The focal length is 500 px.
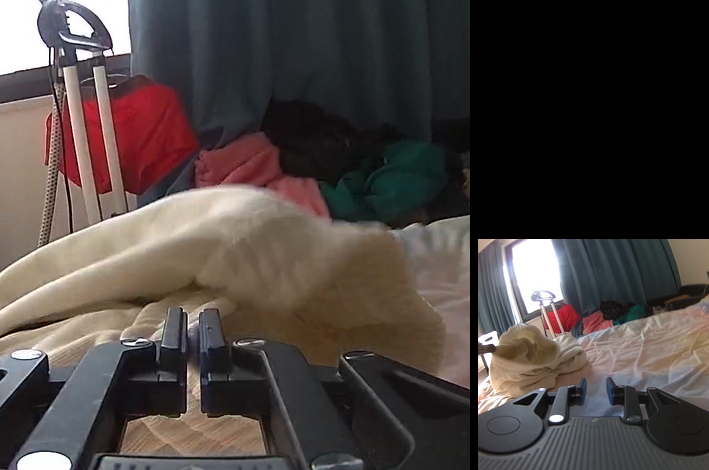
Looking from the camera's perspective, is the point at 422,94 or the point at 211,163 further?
the point at 422,94

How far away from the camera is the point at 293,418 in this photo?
79 millimetres

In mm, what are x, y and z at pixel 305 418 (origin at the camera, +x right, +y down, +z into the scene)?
(12, 30, 79)

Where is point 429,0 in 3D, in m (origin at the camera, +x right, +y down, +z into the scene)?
(0.690, -0.791, 1.516)

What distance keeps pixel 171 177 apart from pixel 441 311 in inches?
39.20

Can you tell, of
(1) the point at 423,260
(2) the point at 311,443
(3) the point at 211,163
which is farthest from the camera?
(3) the point at 211,163

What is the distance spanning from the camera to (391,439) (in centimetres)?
7.9

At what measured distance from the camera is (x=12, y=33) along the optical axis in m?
1.481

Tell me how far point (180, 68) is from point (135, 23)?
0.191m

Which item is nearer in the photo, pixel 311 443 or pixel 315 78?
pixel 311 443

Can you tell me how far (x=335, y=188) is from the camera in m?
1.228

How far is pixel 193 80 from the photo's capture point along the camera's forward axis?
1430mm

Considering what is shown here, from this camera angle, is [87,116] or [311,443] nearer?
[311,443]

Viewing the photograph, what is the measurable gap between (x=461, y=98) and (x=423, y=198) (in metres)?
0.748

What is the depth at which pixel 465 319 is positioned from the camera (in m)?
0.448

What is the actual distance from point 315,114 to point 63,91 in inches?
29.20

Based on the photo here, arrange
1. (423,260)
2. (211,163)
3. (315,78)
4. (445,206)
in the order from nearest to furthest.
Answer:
(423,260) → (445,206) → (211,163) → (315,78)

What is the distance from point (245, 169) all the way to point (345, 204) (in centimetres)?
29.0

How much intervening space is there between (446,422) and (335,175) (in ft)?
4.031

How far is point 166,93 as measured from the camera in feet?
3.923

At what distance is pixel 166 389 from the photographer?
0.329 feet

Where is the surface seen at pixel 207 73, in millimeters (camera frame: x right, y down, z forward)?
(-77, -470, 1418)

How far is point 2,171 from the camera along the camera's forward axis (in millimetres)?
1503
